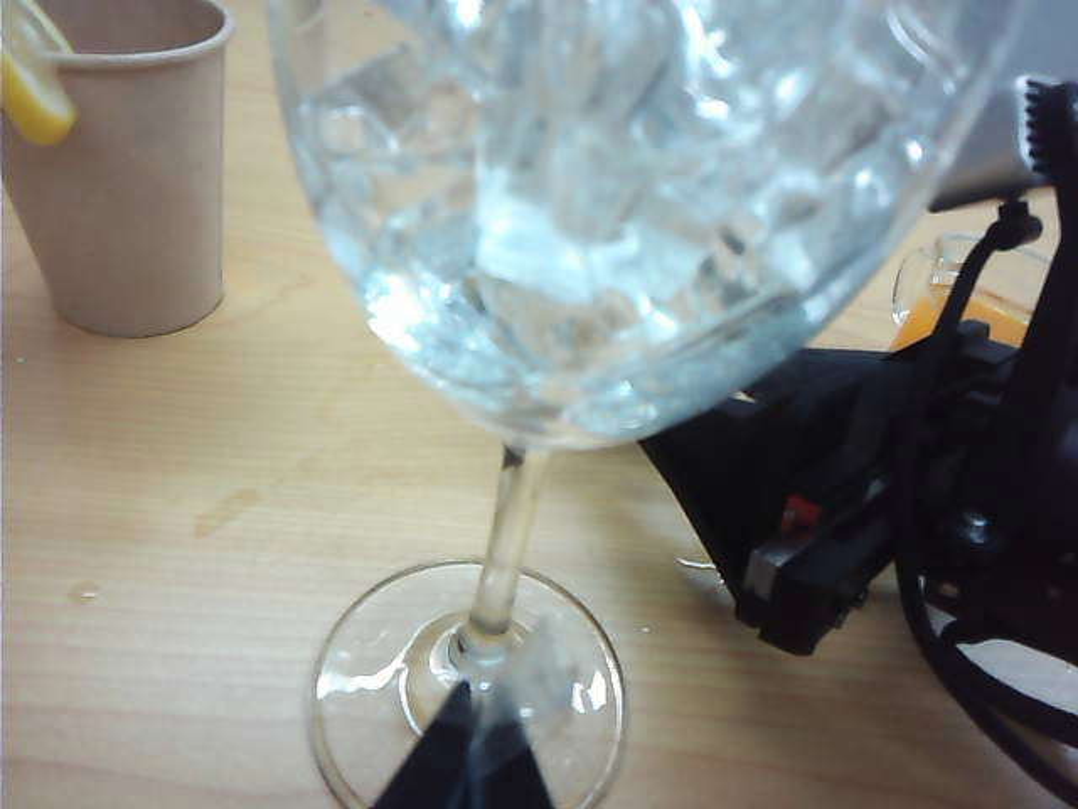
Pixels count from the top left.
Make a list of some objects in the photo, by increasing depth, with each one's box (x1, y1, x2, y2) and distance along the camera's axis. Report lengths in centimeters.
- lemon slice: [2, 0, 76, 145], 17.6 cm
- paper cup: [3, 0, 232, 337], 22.3 cm

